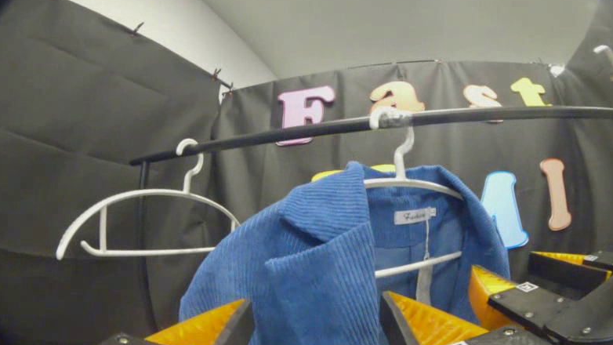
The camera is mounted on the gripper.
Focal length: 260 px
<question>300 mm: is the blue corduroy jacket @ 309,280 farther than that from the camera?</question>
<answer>nope</answer>
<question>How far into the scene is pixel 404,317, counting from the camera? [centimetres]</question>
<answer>roughly 9.7 cm</answer>
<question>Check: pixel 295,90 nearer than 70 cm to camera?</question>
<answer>nope</answer>
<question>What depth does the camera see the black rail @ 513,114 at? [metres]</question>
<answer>roughly 0.216 m</answer>
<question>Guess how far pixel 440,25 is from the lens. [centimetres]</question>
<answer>roughly 168.7 cm</answer>
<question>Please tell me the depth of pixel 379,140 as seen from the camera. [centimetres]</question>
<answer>roughly 95.7 cm</answer>
